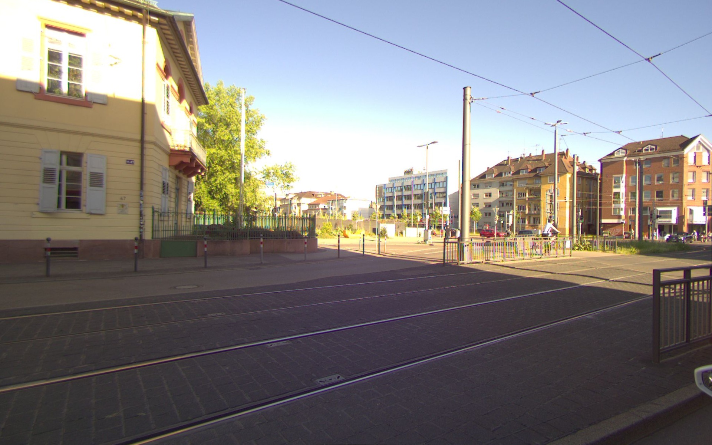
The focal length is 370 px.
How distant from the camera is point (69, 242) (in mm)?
12630

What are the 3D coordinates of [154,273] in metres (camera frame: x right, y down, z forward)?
(-5.86, 1.33, 10.45)

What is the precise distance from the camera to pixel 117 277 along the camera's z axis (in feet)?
31.3

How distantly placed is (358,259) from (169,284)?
25.5 feet

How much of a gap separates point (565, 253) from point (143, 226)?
18.7 m

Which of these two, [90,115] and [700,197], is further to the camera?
[700,197]

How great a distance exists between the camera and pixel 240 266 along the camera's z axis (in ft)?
40.2

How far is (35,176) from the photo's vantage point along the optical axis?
12.2 m

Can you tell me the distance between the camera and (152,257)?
1325 cm

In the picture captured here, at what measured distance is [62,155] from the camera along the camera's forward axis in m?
14.2

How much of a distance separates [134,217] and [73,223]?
1814 mm

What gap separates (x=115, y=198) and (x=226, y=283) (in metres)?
7.92

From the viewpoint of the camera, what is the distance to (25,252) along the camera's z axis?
39.5ft

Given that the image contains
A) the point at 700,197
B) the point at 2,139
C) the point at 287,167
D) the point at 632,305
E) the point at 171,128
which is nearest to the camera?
the point at 632,305

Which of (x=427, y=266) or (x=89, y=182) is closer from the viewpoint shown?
(x=427, y=266)

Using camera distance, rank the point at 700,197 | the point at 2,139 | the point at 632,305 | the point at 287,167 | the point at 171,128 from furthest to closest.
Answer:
the point at 700,197 > the point at 287,167 > the point at 171,128 > the point at 2,139 > the point at 632,305

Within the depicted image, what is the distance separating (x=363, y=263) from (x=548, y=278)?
6.14 metres

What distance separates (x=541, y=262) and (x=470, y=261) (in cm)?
299

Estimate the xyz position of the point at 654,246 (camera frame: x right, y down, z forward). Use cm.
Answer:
(1956, 132, 2412)

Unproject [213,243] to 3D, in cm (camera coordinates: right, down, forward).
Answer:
(-607, 71, 1522)

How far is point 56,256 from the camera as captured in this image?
12.5 metres

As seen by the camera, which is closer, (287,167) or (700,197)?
(287,167)

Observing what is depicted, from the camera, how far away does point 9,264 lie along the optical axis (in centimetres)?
1079
